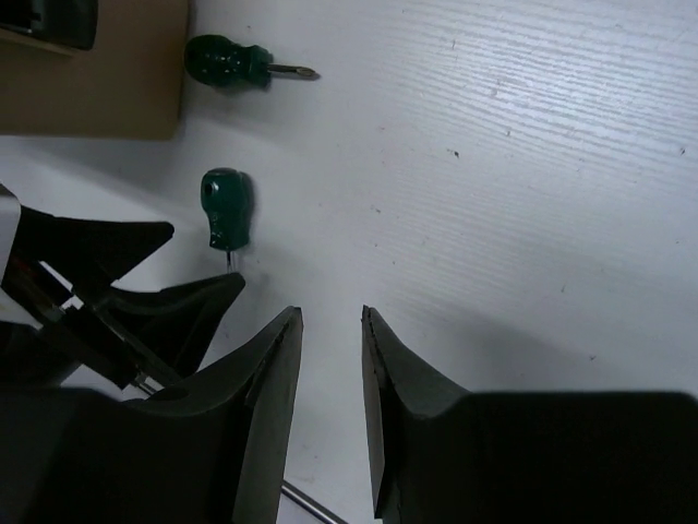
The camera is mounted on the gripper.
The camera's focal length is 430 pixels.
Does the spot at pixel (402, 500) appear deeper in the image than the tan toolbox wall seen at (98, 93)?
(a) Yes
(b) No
(b)
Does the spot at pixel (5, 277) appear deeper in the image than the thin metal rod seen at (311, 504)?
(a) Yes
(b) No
(b)
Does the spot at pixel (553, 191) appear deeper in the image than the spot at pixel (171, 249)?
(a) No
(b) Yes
(a)
